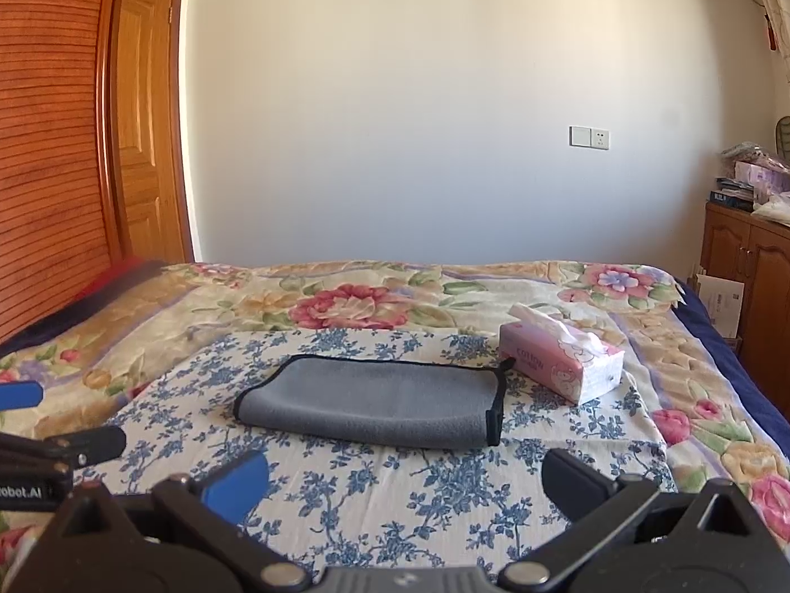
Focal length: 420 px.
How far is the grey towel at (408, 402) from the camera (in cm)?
48.5
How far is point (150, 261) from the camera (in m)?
1.045
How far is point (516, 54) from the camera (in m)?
1.341
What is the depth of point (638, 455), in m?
0.377
